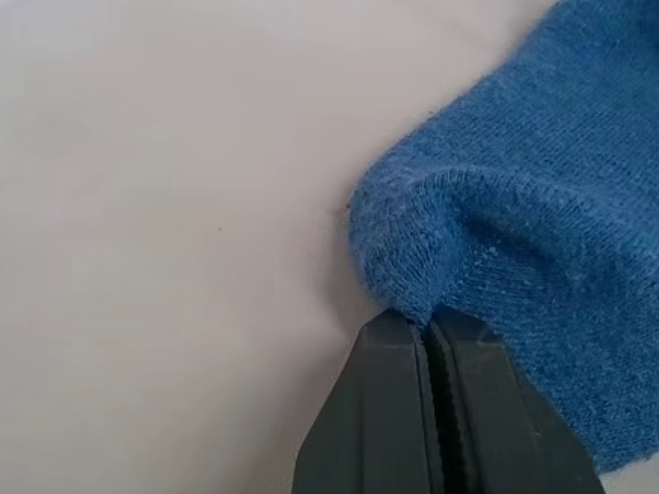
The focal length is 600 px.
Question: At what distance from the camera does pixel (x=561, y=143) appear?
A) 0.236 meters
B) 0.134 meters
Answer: B) 0.134 meters

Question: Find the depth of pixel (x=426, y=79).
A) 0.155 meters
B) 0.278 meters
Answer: A) 0.155 meters

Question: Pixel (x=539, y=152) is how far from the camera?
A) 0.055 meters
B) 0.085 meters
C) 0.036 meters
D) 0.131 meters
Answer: D) 0.131 meters

